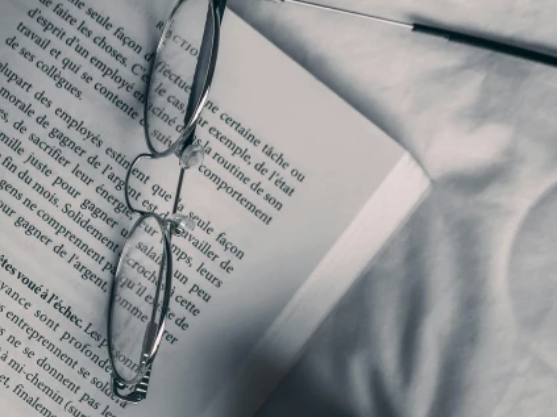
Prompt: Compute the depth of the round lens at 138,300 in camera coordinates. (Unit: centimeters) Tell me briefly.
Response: In this image, the depth of the round lens at 138,300 is roughly 38.3cm.

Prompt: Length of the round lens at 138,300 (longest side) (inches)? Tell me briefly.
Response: Tip to tip, the round lens at 138,300 measures about 2.0in.

